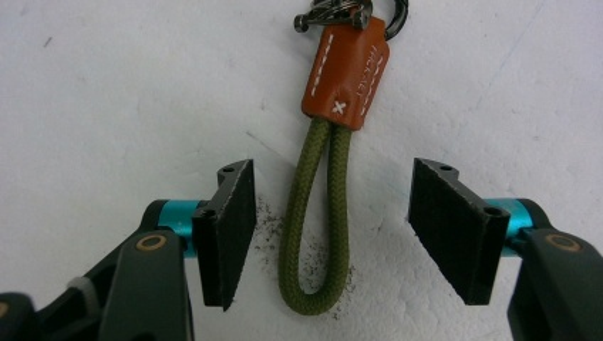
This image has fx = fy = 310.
Query: Along the viewing direction, how far away is the brown leather sleeve near (353, 54) in m? Format: JSON
Result: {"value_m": 0.10}
Query: Is the brown leather sleeve near (353, 54)'s width under 0.038 metres? Format: JSON
Result: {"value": true}
